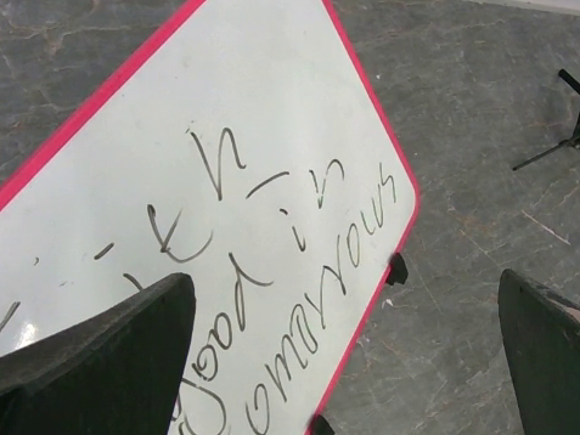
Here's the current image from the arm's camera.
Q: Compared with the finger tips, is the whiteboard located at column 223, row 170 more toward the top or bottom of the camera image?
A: Top.
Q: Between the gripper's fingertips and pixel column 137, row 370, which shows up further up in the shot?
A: The gripper's fingertips.
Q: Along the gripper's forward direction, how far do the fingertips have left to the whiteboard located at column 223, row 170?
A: 13.9 cm.
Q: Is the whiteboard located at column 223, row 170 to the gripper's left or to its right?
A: Left.
